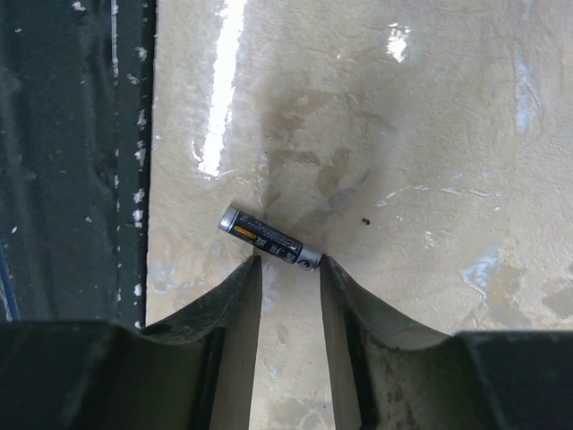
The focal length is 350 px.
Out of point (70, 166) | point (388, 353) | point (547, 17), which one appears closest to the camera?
point (388, 353)

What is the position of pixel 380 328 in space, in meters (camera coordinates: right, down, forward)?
(0.018, 0.022, 0.073)

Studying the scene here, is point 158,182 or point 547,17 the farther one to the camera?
point 158,182

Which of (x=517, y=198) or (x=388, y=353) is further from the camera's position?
(x=517, y=198)

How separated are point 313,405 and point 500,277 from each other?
12.6cm

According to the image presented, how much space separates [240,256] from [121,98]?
75mm

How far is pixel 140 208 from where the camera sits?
0.139 metres

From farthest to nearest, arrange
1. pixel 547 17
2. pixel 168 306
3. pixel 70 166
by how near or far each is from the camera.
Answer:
pixel 168 306 → pixel 70 166 → pixel 547 17

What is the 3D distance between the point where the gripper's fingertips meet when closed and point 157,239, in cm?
5.7

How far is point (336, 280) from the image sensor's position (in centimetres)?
11.0

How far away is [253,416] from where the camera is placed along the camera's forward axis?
0.214 meters

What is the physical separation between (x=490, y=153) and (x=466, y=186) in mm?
14

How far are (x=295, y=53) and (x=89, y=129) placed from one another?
76mm

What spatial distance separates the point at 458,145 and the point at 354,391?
0.094 m

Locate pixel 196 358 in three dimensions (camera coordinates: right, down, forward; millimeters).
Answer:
(-14, 20, 51)

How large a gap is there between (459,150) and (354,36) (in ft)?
0.173

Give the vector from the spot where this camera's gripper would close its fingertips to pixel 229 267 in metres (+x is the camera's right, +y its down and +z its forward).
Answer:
(-0.027, 0.003, 0.006)

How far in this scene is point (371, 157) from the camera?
12.5cm

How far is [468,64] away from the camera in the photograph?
10.8 cm

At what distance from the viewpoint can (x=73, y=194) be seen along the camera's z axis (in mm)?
136

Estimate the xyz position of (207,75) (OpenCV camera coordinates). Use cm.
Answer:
(-2.8, -4.7, 11.4)

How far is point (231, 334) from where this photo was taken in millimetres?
76

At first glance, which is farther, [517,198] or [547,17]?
[517,198]

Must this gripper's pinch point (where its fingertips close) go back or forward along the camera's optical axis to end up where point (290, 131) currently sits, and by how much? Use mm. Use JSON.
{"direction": "back", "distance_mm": 27}

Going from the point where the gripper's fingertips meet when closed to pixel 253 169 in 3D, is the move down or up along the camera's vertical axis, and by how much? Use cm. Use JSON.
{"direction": "up", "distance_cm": 3.7}

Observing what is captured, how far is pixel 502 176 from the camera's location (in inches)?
4.96

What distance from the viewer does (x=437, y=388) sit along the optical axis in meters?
0.036
